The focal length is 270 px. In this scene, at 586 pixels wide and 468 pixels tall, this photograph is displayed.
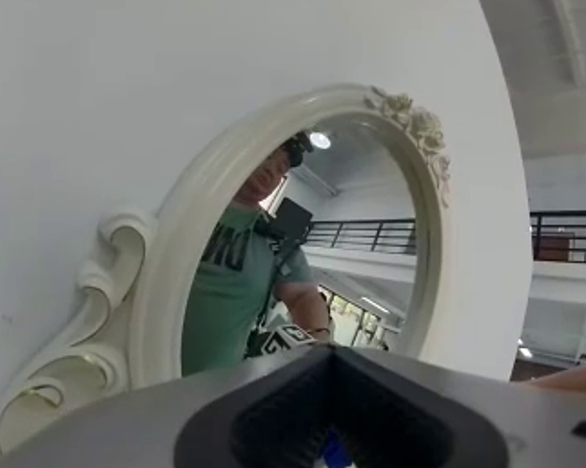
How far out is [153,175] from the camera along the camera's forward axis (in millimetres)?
275

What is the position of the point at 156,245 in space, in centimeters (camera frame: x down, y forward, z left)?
(1.2, 24.7, 12.7)

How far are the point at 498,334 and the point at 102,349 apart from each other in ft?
4.285

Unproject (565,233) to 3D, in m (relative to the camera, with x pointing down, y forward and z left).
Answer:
(0.067, 2.833, -3.880)

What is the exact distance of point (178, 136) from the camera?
28.5 centimetres

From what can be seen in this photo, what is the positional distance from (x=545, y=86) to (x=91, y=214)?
19.345ft

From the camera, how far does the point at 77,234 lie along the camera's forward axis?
23.8cm

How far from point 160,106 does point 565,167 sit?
6.541 m

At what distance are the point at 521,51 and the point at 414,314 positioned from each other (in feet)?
17.300

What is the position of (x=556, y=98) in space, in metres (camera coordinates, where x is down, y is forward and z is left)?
(-2.283, 3.094, -4.468)

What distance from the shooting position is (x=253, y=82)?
12.82 inches

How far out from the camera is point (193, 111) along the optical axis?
0.290 m

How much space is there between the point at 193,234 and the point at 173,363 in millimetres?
130

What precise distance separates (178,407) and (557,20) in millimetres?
5547

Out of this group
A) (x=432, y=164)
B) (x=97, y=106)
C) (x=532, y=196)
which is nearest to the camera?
(x=97, y=106)

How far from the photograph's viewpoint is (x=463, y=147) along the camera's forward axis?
0.671m

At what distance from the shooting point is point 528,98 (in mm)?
3428

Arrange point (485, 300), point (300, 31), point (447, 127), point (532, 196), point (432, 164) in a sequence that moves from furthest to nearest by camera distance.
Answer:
point (532, 196) → point (485, 300) → point (447, 127) → point (432, 164) → point (300, 31)

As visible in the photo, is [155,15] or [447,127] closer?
[155,15]

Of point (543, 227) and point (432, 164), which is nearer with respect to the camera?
point (432, 164)

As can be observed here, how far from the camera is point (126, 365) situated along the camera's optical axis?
0.237 metres

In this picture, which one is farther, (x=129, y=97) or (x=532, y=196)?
(x=532, y=196)

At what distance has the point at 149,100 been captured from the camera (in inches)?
10.39
